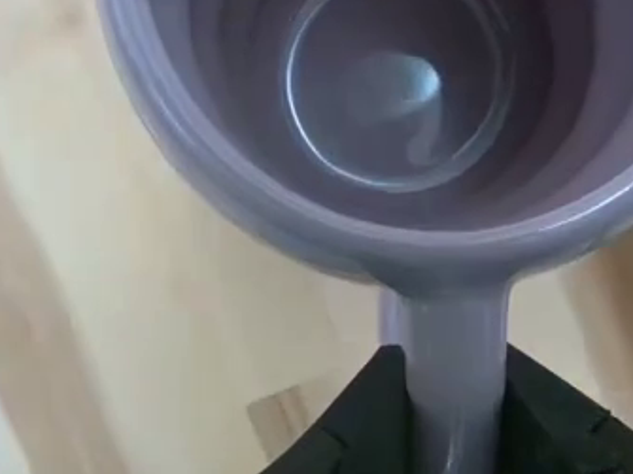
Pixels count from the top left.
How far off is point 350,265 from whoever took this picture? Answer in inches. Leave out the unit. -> 2.9
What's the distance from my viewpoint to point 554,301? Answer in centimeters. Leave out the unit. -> 22.3
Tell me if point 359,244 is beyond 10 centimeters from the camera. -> Nope.
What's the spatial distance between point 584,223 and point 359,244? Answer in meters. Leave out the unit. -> 0.028
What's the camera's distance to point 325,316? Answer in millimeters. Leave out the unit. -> 230
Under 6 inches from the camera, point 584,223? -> Yep.
